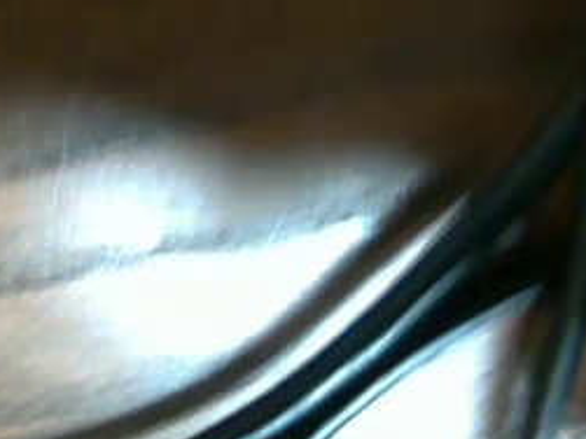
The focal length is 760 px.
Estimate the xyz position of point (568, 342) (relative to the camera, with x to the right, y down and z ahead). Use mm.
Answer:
(33, 15, 97)

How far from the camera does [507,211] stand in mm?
86

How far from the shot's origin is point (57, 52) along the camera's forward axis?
0.069 m

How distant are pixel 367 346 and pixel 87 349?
0.034 meters

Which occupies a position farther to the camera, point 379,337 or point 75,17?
point 379,337

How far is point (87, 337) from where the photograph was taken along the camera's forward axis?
0.089m

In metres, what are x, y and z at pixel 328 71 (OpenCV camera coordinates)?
(0.003, -0.014, 0.074)

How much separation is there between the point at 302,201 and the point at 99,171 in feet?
0.071

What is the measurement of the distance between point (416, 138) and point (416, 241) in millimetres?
13

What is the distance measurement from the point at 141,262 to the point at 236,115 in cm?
2.1

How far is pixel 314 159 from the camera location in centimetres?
7.9

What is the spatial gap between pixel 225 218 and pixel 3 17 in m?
0.031

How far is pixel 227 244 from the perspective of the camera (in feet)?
0.274

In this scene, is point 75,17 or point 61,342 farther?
point 61,342

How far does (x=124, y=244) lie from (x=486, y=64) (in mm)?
42

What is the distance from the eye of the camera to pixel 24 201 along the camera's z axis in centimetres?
7.8

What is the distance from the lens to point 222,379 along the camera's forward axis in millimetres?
95

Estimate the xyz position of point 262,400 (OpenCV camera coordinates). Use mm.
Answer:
(-4, 23, 98)

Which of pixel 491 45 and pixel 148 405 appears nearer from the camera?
pixel 491 45

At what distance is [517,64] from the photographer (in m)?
0.076

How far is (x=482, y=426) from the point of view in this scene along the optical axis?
0.105 m
